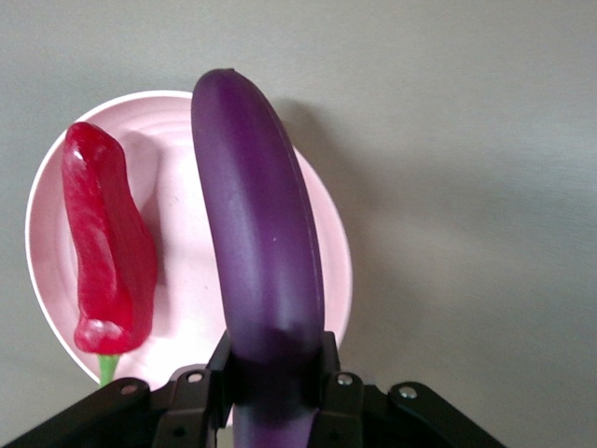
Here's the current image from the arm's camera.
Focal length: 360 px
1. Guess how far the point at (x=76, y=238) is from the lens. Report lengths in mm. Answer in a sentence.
From where the picture was taken, the point at (x=76, y=238) is about 190 mm away.
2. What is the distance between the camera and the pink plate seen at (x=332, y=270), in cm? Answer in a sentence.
The range from the camera to the pink plate seen at (x=332, y=270) is 19.7 cm.
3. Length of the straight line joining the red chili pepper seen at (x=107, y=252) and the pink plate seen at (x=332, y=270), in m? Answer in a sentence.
Measured in 3D, the distance from the red chili pepper seen at (x=107, y=252) to the pink plate seen at (x=332, y=270) is 0.120 m.
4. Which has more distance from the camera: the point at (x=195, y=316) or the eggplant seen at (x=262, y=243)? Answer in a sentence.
Of the eggplant seen at (x=262, y=243) and the point at (x=195, y=316), the camera is farther from the point at (x=195, y=316).
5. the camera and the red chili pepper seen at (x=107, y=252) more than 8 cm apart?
Yes
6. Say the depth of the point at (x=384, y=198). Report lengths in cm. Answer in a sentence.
Along the camera's viewing axis, the point at (x=384, y=198) is 19.8 cm out.
